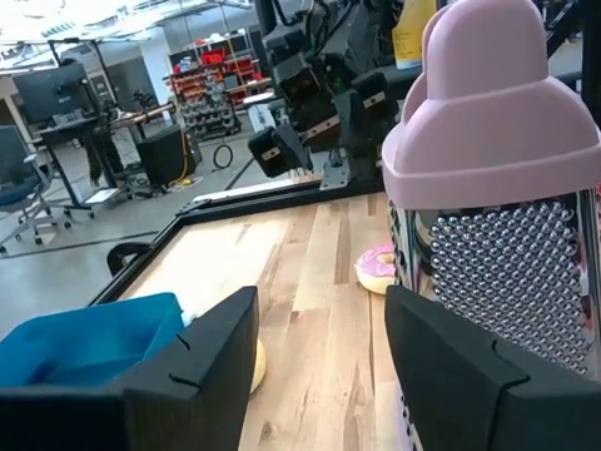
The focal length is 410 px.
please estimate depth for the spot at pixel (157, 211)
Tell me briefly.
Close to 3.9 m.
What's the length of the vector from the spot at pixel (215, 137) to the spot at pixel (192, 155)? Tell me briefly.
Somewhere around 0.7 m.
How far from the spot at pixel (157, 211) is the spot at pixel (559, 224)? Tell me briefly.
Roughly 4.0 m in a straight line.
